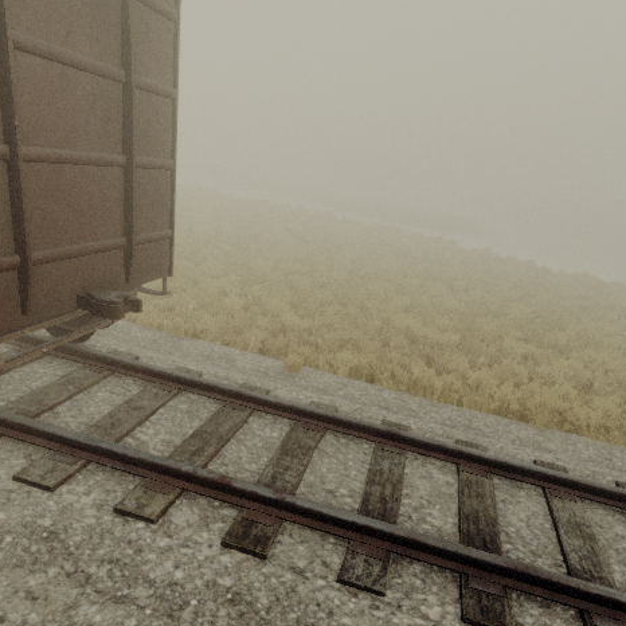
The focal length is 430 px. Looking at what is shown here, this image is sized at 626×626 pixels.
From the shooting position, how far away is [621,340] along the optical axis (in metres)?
11.4

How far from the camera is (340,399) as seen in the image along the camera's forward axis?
627 centimetres

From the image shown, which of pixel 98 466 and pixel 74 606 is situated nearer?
pixel 74 606

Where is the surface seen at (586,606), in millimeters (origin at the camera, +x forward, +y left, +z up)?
(3202, -2235, -2400)

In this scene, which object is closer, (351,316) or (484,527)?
(484,527)

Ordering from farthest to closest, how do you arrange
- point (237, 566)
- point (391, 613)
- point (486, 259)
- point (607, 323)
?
1. point (486, 259)
2. point (607, 323)
3. point (237, 566)
4. point (391, 613)

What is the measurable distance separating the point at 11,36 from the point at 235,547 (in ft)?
14.4

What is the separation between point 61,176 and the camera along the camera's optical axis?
14.8 feet

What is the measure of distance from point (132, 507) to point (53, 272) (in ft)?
8.15

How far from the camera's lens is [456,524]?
158 inches

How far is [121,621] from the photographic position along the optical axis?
3.08 meters

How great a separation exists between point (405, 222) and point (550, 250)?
14.6m

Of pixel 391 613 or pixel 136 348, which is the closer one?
pixel 391 613

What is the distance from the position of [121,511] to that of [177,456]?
787 mm

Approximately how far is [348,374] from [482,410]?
7.94 feet

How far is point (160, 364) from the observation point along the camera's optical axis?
6.37 meters

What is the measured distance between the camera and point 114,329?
7.67 m

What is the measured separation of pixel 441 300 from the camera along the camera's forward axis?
13145 mm

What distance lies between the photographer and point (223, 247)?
1573 cm

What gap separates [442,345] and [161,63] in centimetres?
739

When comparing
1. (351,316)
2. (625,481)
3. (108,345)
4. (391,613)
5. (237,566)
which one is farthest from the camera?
(351,316)

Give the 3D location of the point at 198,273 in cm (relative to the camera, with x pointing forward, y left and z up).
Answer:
(1291, 324, 112)

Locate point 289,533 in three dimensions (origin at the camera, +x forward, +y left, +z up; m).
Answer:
(3.74, 0.19, -1.95)
